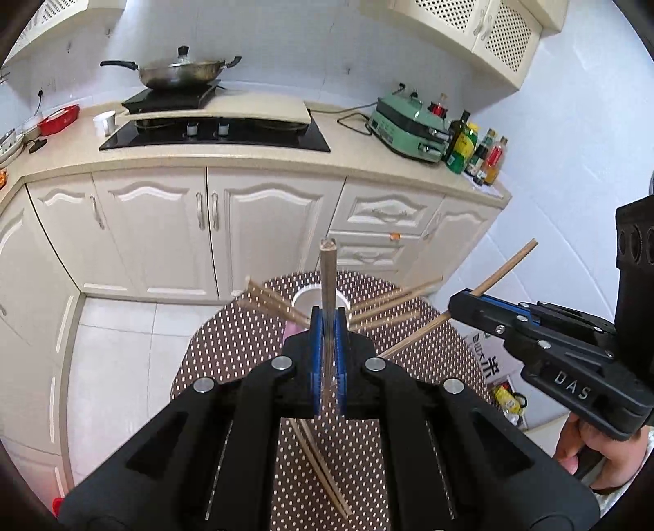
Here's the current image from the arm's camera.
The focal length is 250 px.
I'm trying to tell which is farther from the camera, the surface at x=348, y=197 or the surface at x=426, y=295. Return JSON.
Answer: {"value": "surface at x=426, y=295"}
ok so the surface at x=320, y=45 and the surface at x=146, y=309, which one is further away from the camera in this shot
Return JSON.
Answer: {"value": "surface at x=146, y=309"}
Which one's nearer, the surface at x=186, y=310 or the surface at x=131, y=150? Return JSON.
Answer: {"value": "surface at x=131, y=150"}
